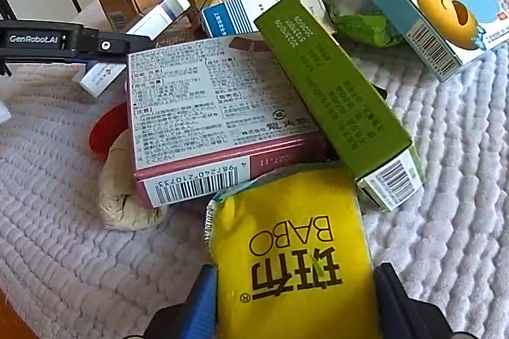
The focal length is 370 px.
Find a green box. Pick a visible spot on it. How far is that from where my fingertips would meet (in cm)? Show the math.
Where the fingertips would meet: at (300, 287), depth ≈ 12.9 cm
Green box: at (368, 137), depth ≈ 11.7 cm
Forward = object depth - fingertip depth = 11.7 - 12.9 = -1.2 cm
Right of the fingertips ≈ 2.2 cm
Down from the fingertips ≈ -5.2 cm
Straight-line distance = √(forward² + right² + down²) = √((-1.2)² + 2.2² + (-5.2)²) = 5.8 cm
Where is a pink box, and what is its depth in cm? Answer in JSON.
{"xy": [215, 109], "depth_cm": 14.4}
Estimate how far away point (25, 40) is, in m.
0.13
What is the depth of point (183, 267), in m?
0.15
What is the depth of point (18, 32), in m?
0.12
